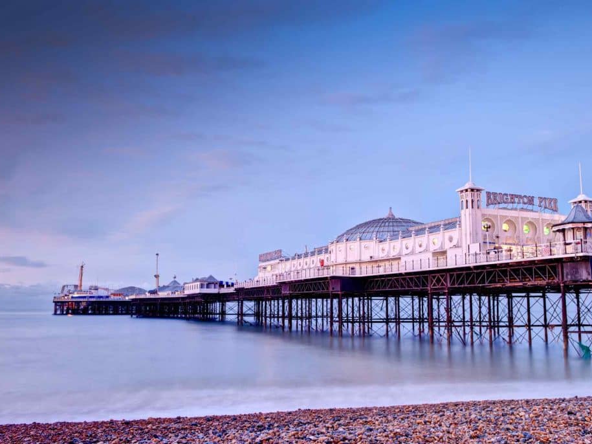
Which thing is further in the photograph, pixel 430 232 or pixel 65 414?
pixel 430 232

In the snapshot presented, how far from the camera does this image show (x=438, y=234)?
59.3 metres

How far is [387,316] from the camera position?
68928 millimetres

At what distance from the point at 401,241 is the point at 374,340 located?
1193 centimetres

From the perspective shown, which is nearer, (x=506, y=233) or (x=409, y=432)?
(x=409, y=432)

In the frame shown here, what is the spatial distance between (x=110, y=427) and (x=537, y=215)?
49120 mm

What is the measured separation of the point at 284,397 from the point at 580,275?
821 inches

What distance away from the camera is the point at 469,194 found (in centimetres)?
5333

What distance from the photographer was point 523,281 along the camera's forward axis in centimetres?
4023

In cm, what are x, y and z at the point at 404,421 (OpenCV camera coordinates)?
(332, 607, 1786)

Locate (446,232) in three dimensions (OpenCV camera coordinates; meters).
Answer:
(14.86, 0.99, 57.57)

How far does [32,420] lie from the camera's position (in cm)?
2208

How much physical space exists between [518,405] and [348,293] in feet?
141

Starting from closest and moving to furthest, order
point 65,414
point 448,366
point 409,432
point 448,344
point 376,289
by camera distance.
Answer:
point 409,432
point 65,414
point 448,366
point 448,344
point 376,289

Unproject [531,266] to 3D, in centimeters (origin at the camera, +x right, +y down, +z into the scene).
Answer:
(1581, 302, 3911)

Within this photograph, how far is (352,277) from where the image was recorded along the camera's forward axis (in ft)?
194

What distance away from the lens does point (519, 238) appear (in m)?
55.7

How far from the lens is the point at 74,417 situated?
2229cm

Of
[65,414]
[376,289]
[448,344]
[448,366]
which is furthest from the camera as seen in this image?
[376,289]

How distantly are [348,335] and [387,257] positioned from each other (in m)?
10.2

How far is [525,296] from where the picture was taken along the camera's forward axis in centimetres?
5276

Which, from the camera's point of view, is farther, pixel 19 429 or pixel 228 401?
pixel 228 401

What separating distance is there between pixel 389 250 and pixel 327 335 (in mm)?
12257
